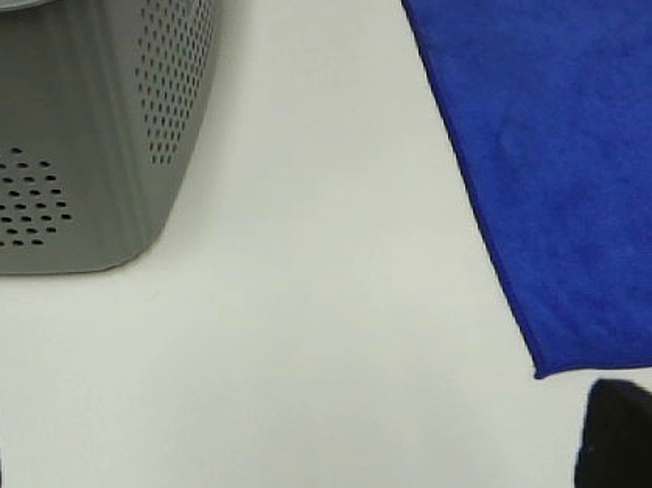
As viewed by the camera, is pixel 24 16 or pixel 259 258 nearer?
pixel 24 16

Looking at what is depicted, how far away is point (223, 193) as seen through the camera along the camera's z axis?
49.4 cm

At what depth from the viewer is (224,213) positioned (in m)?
0.483

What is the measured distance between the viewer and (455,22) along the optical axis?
0.611m

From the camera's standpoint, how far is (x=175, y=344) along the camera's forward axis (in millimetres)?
422

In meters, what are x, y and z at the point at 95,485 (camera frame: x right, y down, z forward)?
(-0.111, 0.117, 0.370)

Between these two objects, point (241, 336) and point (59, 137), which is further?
point (241, 336)

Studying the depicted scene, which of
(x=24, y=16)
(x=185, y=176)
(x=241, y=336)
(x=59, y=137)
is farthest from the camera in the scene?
(x=185, y=176)

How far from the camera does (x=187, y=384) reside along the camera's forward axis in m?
0.406

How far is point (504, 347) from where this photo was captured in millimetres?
425

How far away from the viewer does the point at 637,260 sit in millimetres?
463

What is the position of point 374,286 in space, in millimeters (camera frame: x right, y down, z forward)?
(28, 25, 448)

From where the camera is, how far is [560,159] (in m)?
0.513

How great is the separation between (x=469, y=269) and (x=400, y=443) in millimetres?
120

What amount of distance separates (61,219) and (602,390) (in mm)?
337

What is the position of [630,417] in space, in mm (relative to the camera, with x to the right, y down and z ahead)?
(42, 24, 108)

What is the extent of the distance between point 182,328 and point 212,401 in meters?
0.049

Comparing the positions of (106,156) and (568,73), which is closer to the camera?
(106,156)

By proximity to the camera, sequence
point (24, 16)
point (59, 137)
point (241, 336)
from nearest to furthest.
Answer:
point (24, 16) → point (59, 137) → point (241, 336)

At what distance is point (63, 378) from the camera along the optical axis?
0.407 m

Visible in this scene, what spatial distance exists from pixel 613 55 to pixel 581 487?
52.1cm

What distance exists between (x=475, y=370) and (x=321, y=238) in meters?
0.122

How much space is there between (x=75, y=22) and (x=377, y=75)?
0.302 meters
